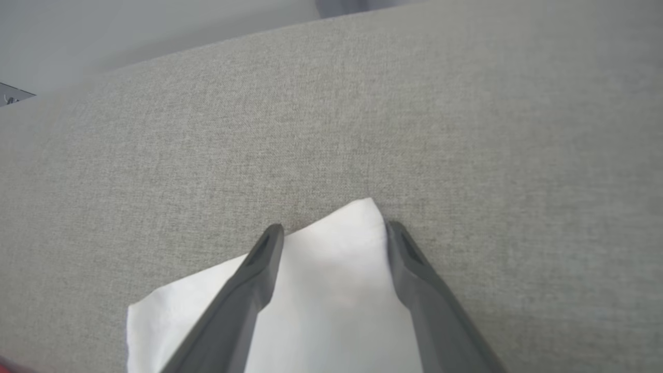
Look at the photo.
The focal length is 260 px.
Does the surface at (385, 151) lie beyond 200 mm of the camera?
no
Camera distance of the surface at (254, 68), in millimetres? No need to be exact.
160 mm
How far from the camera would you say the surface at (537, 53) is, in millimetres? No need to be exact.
117 mm
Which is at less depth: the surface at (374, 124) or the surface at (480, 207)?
the surface at (480, 207)
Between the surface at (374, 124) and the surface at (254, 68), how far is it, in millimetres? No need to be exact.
88 mm
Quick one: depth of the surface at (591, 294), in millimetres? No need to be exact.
92 mm
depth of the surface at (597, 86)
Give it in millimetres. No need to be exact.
106 mm
